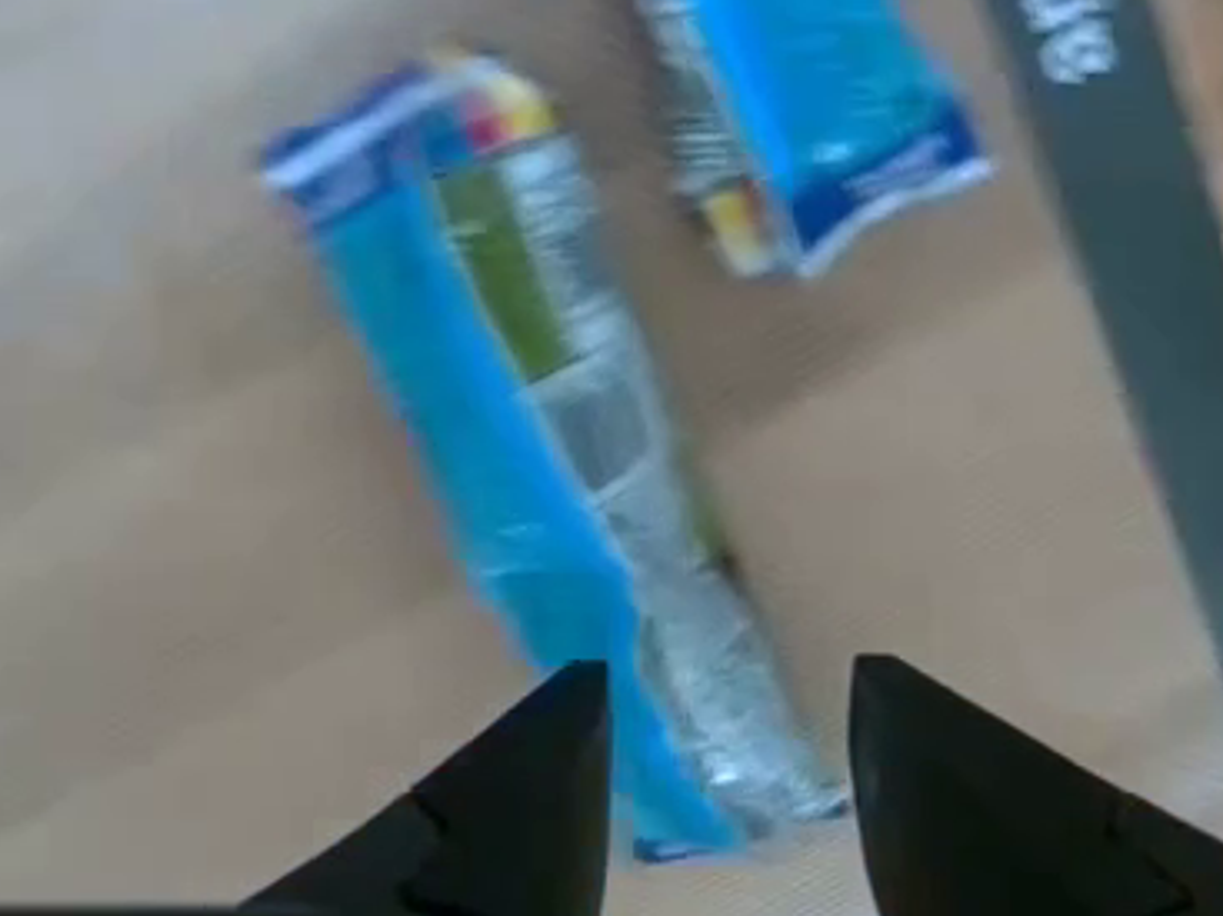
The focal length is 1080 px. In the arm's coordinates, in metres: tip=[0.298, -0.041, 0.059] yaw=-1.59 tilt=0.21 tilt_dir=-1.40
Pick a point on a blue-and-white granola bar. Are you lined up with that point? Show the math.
Blue-and-white granola bar: pixel (538, 444)
Spot straight below the gripper: (642, 552)
Gap right in the image ≈ -0.014 m
Gap up in the image ≈ 0.017 m
Image right, in the arm's axes = (cos(yaw), sin(yaw)) = (cos(-1.59), sin(-1.59)) = (-0.019, -1.000)
Image up, in the arm's axes = (-sin(yaw), cos(yaw)) = (1.000, -0.019)
Move = gap right × image right + gap up × image up = -0.014 × (-0.019, -1.000) + 0.017 × (1.000, -0.019) = (0.017, 0.014) m
Goal = tip + move = (0.298, -0.041) + (0.017, 0.014) = (0.315, -0.027) m
Length of the move = √(0.017² + 0.014²) = 0.022 m
Lined up (within 0.02 m)? 0.022 ≥ 0.02, so no
